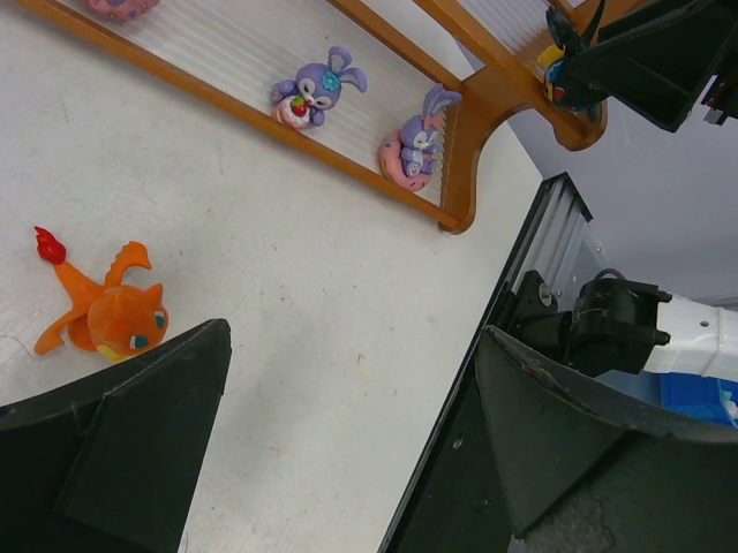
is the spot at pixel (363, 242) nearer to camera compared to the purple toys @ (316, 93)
no
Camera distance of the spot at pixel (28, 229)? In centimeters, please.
25.3 centimeters
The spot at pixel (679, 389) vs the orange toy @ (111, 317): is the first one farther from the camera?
yes
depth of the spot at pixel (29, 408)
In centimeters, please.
7.7 centimeters
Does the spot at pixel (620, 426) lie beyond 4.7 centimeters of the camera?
yes
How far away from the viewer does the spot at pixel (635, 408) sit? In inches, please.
3.2 inches
